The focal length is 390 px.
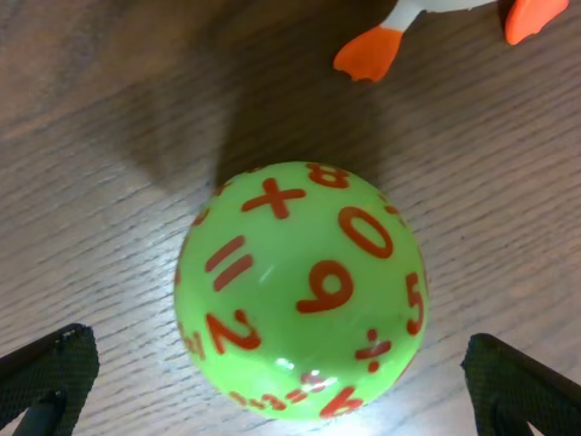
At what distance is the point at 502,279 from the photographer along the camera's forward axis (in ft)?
0.49

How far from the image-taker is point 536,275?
0.490ft

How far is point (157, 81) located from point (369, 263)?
3.35 inches

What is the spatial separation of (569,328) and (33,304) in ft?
0.69

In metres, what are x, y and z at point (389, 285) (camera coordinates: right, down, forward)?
(0.020, 0.014, 0.080)

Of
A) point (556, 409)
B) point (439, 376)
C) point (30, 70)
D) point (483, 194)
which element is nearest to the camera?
point (556, 409)

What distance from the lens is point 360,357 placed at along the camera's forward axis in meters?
0.08

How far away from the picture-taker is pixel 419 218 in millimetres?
139

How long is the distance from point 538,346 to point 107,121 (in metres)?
0.18

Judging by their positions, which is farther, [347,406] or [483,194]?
[483,194]

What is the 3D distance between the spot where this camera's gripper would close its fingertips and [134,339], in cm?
8.2

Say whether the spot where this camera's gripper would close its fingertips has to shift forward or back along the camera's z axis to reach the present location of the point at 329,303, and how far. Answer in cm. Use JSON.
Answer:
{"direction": "back", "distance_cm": 2.0}

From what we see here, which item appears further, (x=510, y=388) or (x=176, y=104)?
(x=176, y=104)

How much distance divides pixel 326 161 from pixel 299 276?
63 mm

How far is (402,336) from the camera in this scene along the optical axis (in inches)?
3.24

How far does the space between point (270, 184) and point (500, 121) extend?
8.6cm

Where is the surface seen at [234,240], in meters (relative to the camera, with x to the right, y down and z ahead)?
(-0.012, 0.005, 0.081)

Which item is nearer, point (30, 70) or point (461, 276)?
point (30, 70)

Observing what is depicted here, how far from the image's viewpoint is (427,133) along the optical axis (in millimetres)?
128

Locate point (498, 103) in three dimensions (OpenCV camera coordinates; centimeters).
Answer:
(6.6, -3.6, 12.6)

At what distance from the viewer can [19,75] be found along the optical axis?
4.52 inches

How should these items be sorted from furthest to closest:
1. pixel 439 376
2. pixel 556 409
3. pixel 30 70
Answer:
pixel 439 376, pixel 30 70, pixel 556 409

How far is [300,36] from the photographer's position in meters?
0.12

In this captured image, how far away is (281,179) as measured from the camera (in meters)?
0.09

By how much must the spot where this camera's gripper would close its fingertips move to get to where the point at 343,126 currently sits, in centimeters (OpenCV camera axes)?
(2.0, -6.4, 3.1)

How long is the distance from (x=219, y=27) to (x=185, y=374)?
0.13 meters

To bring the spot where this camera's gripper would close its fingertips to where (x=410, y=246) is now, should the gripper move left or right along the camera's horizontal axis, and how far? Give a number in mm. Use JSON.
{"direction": "right", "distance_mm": 31}
